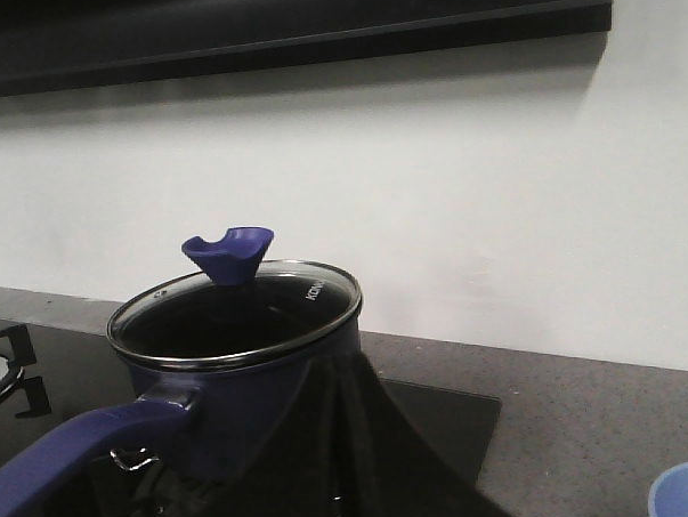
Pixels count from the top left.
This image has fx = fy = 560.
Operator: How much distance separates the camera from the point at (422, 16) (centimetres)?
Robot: Approx. 45.7 cm.
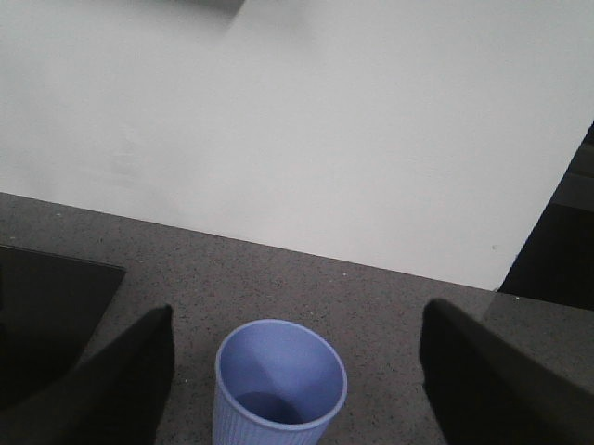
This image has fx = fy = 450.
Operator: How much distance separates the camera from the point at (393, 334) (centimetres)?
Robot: Approx. 49.5 cm.
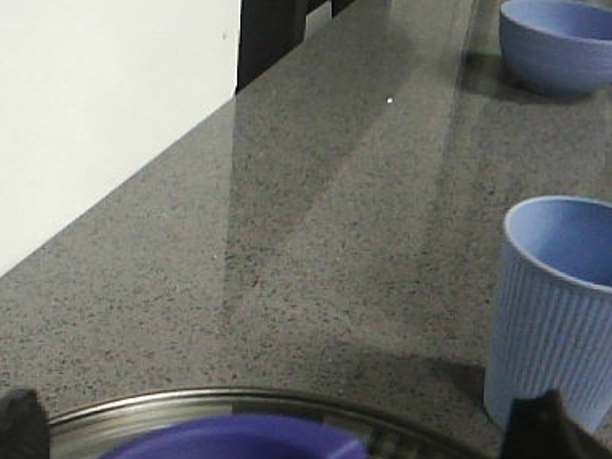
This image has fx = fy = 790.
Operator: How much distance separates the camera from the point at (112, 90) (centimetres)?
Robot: Approx. 52.3 cm.
